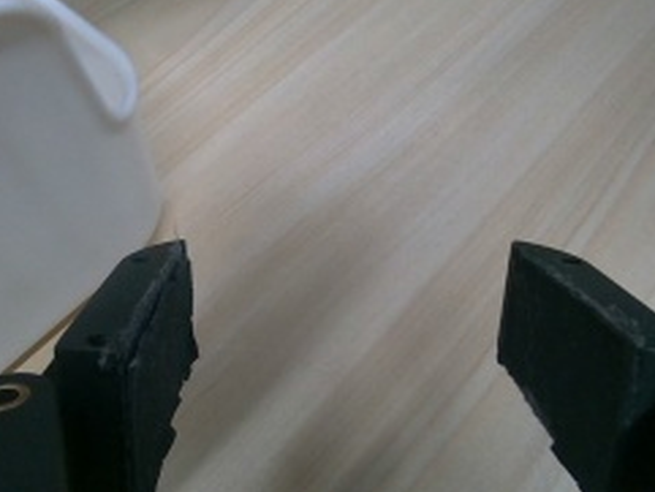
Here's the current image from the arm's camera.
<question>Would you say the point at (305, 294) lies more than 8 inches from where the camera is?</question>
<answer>No</answer>
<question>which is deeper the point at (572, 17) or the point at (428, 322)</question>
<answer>The point at (572, 17)</answer>
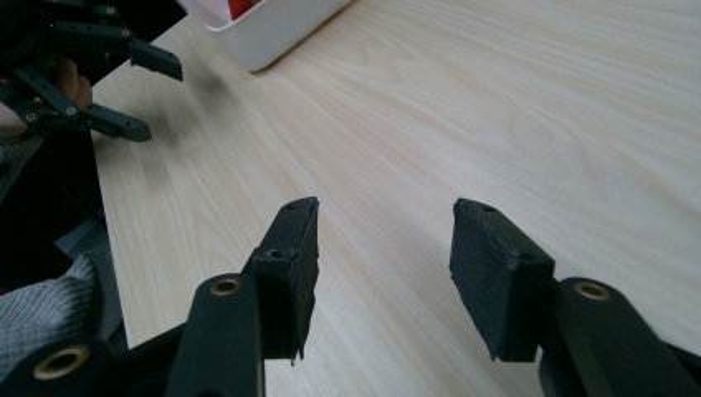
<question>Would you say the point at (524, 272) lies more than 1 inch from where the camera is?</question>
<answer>Yes</answer>
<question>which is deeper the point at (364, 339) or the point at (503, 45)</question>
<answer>The point at (503, 45)</answer>
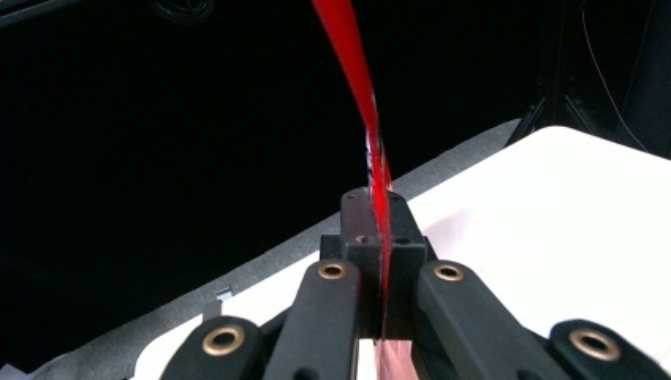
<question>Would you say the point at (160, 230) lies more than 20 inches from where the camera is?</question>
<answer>Yes</answer>
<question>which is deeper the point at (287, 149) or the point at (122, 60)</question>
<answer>The point at (287, 149)</answer>
